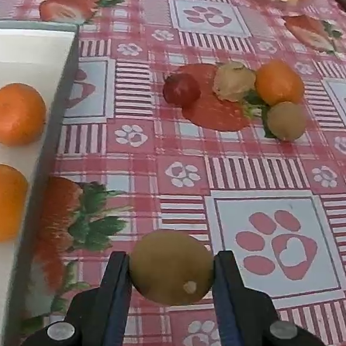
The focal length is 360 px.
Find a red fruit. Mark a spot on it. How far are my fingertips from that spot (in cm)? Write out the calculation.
Where the fingertips would meet: at (168, 265), depth ≈ 13.1 cm
Red fruit: at (181, 88), depth ≈ 22.9 cm
Forward = object depth − fingertip depth = 22.9 − 13.1 = 9.8 cm
Right of the fingertips ≈ 0.8 cm
Down from the fingertips ≈ -8.9 cm
Distance = √(forward² + right² + down²) = √(9.8² + 0.8² + (-8.9)²) = 13.3 cm
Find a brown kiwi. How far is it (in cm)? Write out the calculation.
Location: (172, 268)
Opposite edges: (128, 268), (212, 268)
Apparent size = 212 − 128 = 84 px
True size ≈ 2.7 cm
Distance = focal length × true size / apparent size = 360 × 2.7 / 84 = 11.6 cm
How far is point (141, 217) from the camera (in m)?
0.19
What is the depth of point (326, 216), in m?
0.20
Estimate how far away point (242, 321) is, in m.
0.08
